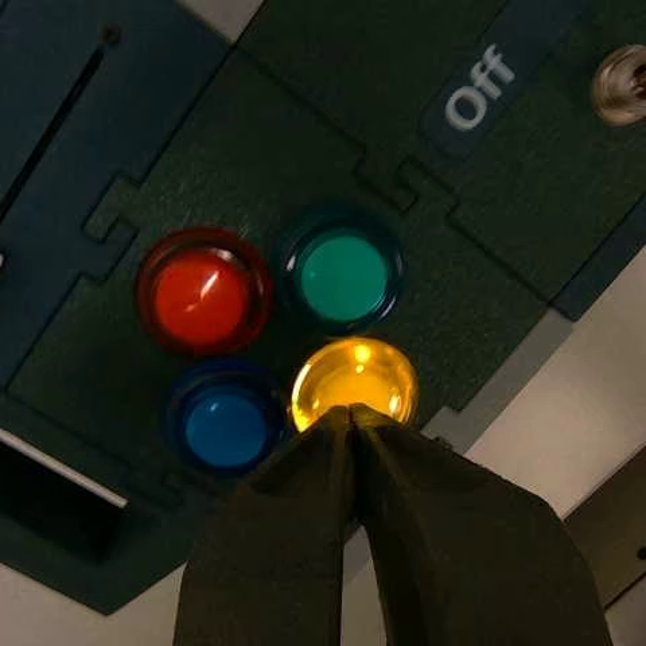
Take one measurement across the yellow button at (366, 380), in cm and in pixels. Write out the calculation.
Physical span ≈ 3.3 cm
Opposite edges: (292, 387), (416, 376)
Apparent span = √((416 - 292)² + (387 - 376)²) = 124 px
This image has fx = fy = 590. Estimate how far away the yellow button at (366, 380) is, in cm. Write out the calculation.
Distance = focal length × physical span / apparent span = 590 × 3.3 / 124 = 15.7 cm
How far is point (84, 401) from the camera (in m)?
0.153
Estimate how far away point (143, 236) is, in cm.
14.1
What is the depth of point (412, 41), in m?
0.133
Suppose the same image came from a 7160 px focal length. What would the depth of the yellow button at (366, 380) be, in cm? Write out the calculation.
Distance = focal length × physical span / apparent span = 7160 × 3.3 / 124 = 190.5 cm
